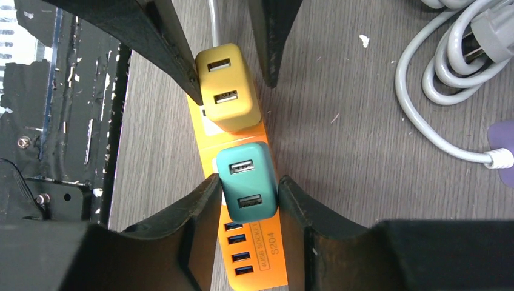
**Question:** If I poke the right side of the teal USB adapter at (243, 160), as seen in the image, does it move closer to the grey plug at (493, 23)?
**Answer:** no

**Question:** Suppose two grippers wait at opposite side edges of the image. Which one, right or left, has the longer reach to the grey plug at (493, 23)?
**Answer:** left

